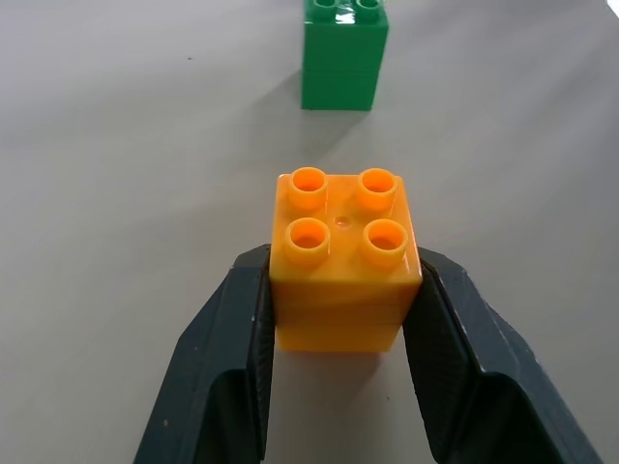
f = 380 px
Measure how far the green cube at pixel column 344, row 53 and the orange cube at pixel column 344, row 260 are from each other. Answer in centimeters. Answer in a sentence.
Taking depth into account, the green cube at pixel column 344, row 53 and the orange cube at pixel column 344, row 260 are 11.0 cm apart.
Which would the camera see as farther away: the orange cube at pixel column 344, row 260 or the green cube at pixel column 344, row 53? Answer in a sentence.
Of the orange cube at pixel column 344, row 260 and the green cube at pixel column 344, row 53, the more distant from the viewpoint is the green cube.
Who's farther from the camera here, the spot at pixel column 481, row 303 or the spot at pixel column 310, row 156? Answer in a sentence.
In terms of distance to the camera, between the spot at pixel column 481, row 303 and the spot at pixel column 310, row 156 the larger belongs to the spot at pixel column 310, row 156.
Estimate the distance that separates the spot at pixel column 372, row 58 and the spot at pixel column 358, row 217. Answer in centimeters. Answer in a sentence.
The spot at pixel column 372, row 58 and the spot at pixel column 358, row 217 sit about 9.9 cm from each other.
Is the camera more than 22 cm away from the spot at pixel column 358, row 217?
no
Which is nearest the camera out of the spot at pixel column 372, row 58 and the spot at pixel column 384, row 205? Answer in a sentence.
Depth-wise, of the spot at pixel column 372, row 58 and the spot at pixel column 384, row 205, the nearer is the spot at pixel column 384, row 205.
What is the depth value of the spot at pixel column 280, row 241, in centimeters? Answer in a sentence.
Judging by eye, the spot at pixel column 280, row 241 is 8.4 cm from the camera.
